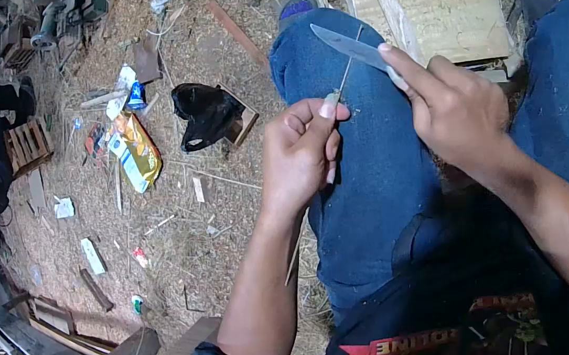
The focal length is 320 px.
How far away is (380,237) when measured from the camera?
0.367 m

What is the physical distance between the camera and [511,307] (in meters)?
0.230

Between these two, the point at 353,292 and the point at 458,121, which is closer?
the point at 458,121

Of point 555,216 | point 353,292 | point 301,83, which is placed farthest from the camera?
point 353,292

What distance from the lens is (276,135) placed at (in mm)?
305

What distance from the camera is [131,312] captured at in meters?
1.311

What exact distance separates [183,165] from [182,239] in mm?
255

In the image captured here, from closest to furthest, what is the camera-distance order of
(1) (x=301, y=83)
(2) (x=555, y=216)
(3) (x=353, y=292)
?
1. (2) (x=555, y=216)
2. (1) (x=301, y=83)
3. (3) (x=353, y=292)

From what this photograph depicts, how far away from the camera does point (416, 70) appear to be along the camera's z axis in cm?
27.6

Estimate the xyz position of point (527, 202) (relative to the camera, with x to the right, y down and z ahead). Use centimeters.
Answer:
(23.6, 3.0, 25.3)

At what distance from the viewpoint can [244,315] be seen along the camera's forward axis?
0.342m

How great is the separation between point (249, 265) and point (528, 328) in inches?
11.05

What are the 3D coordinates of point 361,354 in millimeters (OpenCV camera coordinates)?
(75, 196, 309)

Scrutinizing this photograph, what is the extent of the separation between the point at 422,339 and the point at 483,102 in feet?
0.814

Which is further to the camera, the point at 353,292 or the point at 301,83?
the point at 353,292

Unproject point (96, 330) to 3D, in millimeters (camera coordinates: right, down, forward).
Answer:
(-1119, 881, 1477)

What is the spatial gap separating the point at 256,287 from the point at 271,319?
46mm

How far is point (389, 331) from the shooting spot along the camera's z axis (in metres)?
0.321

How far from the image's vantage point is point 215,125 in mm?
792

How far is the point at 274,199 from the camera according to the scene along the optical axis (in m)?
0.309

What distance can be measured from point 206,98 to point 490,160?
68.4 cm

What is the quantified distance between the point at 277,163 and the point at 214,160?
0.705 metres
